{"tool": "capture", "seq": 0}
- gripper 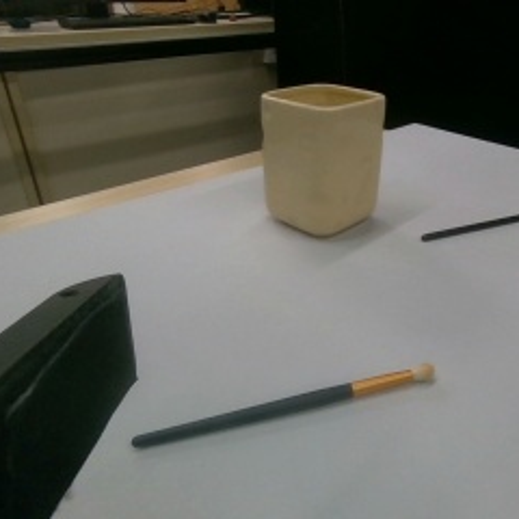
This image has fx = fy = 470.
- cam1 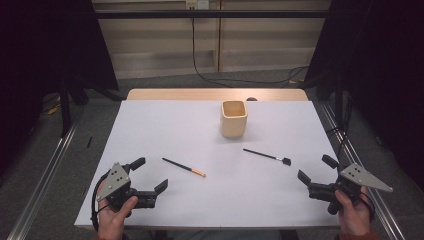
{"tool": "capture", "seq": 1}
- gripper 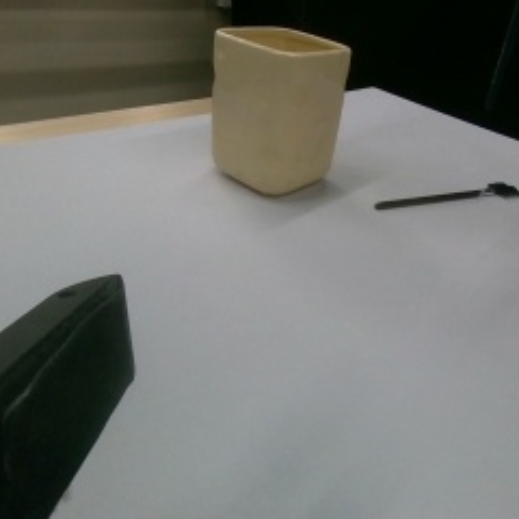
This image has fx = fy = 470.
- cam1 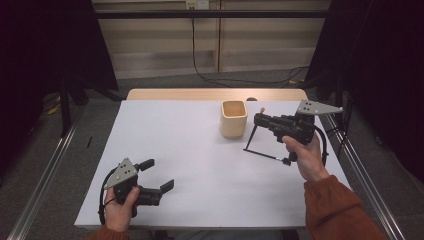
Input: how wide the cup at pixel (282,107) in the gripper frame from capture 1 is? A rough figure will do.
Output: It's about 10 centimeters across.
